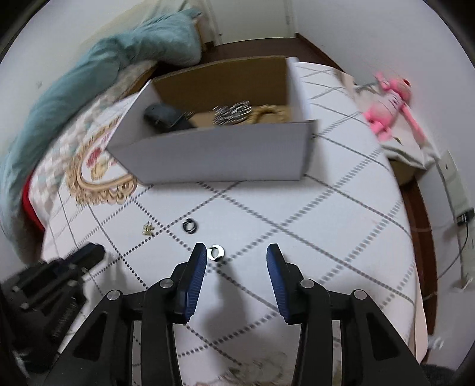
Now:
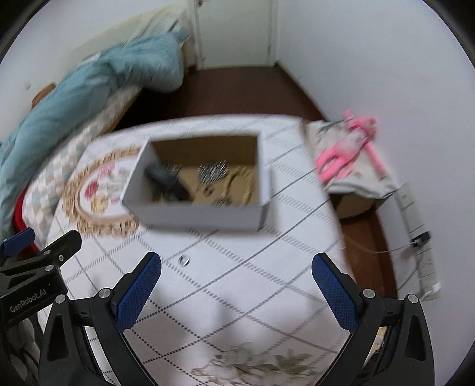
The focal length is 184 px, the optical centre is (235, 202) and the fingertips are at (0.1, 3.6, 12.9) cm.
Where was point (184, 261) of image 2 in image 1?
[191, 227]
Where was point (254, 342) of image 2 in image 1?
[288, 352]
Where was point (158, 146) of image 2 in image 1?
[162, 87]
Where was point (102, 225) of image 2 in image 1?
[98, 191]
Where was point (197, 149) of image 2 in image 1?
[210, 84]
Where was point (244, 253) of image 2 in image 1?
[281, 212]
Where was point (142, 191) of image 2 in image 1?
[138, 137]
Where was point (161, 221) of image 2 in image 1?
[163, 175]
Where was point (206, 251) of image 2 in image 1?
[224, 211]
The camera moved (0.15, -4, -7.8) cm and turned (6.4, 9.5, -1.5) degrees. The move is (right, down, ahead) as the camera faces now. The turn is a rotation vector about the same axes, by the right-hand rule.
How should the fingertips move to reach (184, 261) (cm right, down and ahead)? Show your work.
Same point in image 1: (191, 227)
Lens distortion: too large to triangulate
Estimated depth ≈ 22.8 cm
Right of the camera ≈ -6.9 cm
Down from the camera ≈ 7.9 cm
Offset = (right, down, depth) - fingertips = (-6.9, 7.9, 22.8) - (0.1, 3.6, 12.9) = (-7.0, 4.3, 9.9) cm
Is that point where the fingertips would close? no
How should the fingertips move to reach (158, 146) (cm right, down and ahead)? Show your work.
Same point in image 1: (162, 87)
Lens distortion: too large to triangulate
Estimated depth ≈ 26.8 cm
Right of the camera ≈ -12.4 cm
Down from the camera ≈ -9.0 cm
Offset = (right, down, depth) - fingertips = (-12.4, -9.0, 26.8) - (0.1, 3.6, 12.9) = (-12.5, -12.6, 13.9) cm
Is that point where the fingertips would close? no
